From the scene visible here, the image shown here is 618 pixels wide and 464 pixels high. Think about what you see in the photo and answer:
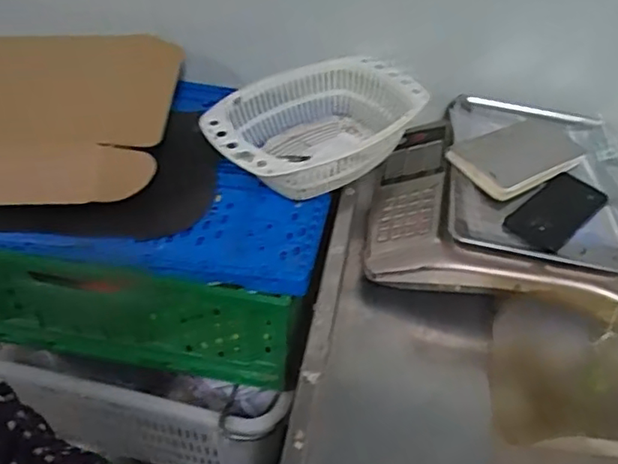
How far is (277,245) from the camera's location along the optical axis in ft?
2.513

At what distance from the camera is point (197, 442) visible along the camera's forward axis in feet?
3.049

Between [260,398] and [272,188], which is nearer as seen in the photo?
[272,188]

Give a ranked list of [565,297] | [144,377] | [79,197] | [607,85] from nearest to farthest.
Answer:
[565,297] → [79,197] → [607,85] → [144,377]

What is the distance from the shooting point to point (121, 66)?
92.6cm

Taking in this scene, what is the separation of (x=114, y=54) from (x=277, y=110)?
265mm

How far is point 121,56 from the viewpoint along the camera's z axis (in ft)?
3.005

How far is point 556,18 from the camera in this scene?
0.892m

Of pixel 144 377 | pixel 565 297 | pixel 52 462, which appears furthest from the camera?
pixel 144 377

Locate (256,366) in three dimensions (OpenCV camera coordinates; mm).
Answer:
(-74, 190, 846)

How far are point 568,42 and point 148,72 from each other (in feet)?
2.143

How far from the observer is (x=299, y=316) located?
762mm

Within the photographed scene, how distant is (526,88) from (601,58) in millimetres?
124

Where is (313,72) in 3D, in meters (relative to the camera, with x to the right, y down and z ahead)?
(0.007, -0.242, 0.901)

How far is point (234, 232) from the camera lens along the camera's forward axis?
77.5cm

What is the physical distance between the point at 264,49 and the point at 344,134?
1.705ft

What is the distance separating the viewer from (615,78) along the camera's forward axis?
2.974 feet

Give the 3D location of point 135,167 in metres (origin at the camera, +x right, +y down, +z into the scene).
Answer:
(-0.220, -0.082, 0.767)

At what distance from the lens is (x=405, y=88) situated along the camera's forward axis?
2.805 ft

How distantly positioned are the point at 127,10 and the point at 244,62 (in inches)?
10.40

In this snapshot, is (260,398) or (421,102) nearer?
(421,102)

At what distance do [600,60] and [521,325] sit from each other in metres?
0.469

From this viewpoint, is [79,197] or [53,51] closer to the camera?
[79,197]
